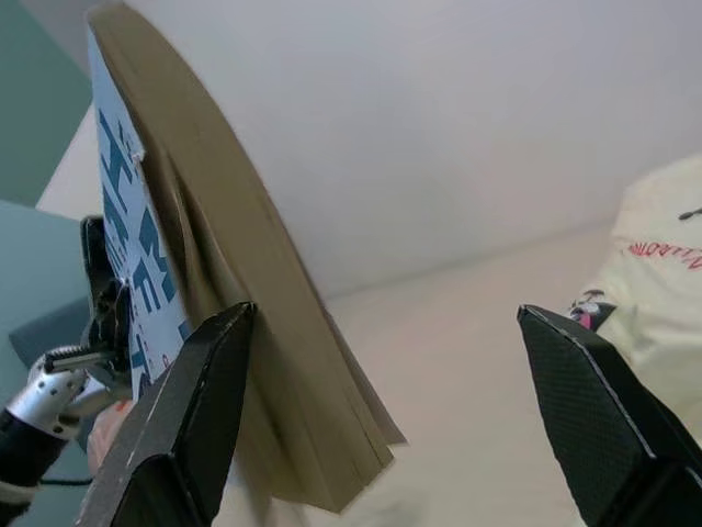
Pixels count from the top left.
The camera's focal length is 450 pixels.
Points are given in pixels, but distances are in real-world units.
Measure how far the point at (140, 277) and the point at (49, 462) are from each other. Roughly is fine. About 31 cm, straight-line.
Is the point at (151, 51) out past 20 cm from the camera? no
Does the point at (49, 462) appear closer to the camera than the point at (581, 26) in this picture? yes
